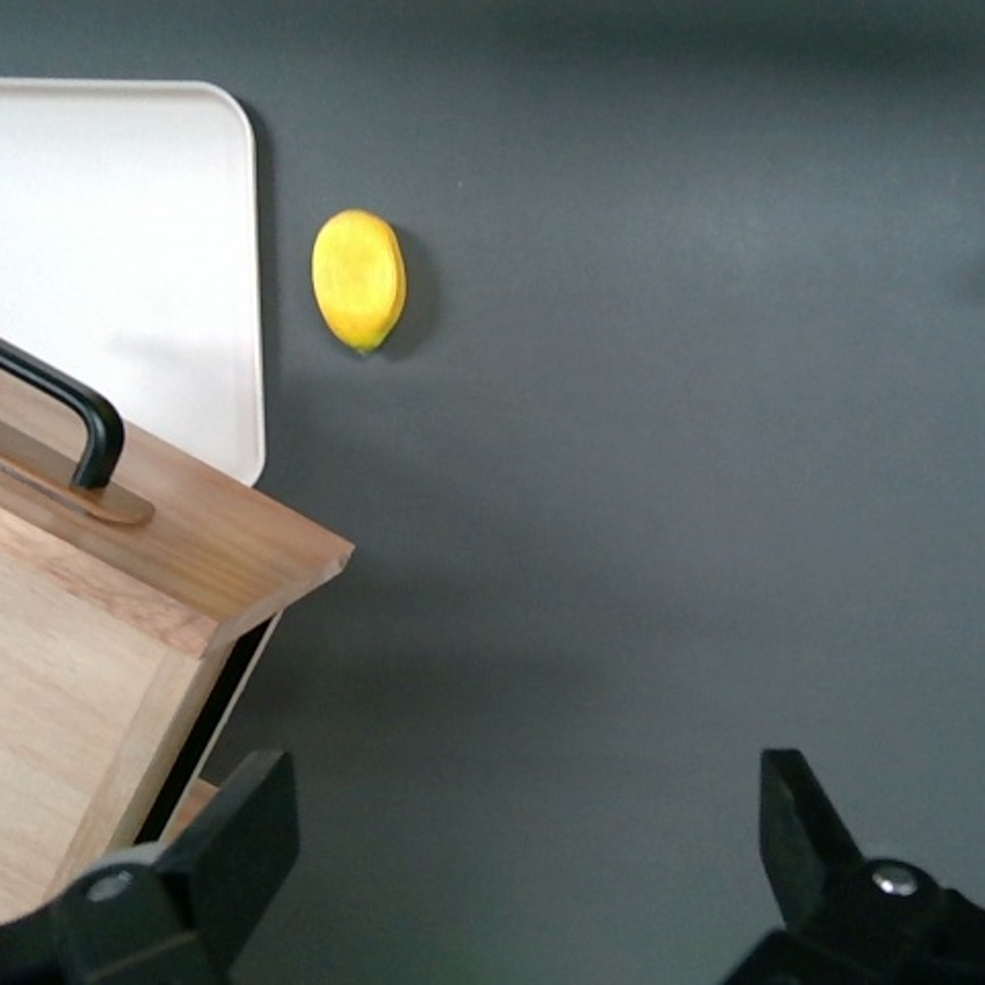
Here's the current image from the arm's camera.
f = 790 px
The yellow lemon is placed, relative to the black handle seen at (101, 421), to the right in this shot.
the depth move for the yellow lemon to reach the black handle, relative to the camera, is closer
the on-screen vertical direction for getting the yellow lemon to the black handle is down
